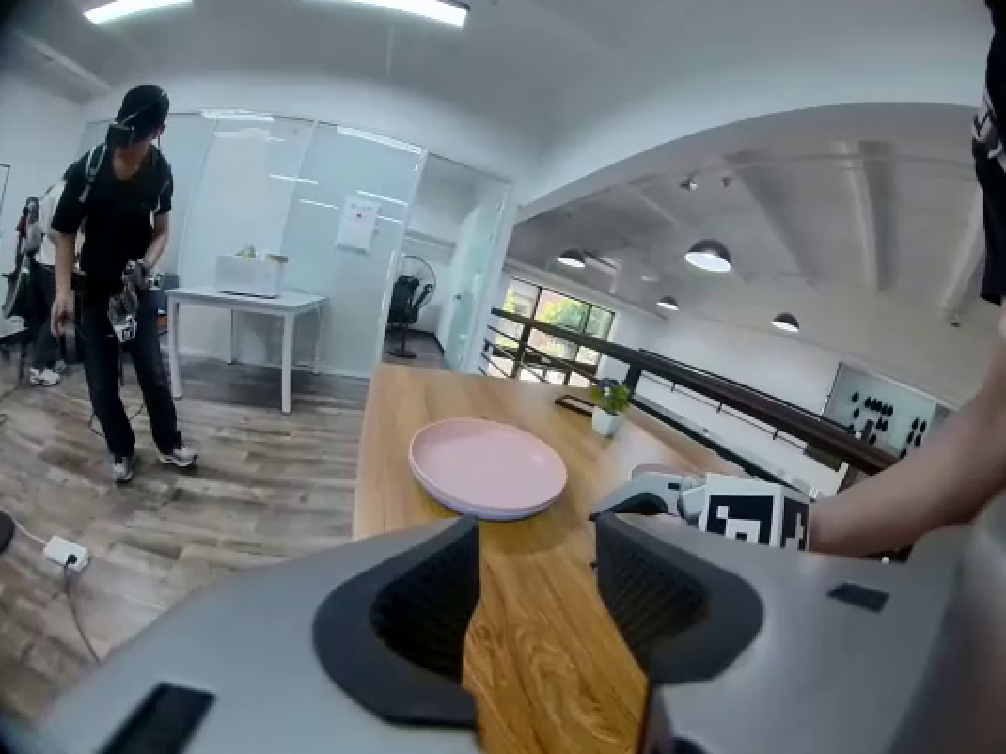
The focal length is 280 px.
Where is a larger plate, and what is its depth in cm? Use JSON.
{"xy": [489, 467], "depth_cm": 46.0}
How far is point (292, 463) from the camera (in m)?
1.215
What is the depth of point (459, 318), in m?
3.314
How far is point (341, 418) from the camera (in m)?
1.799
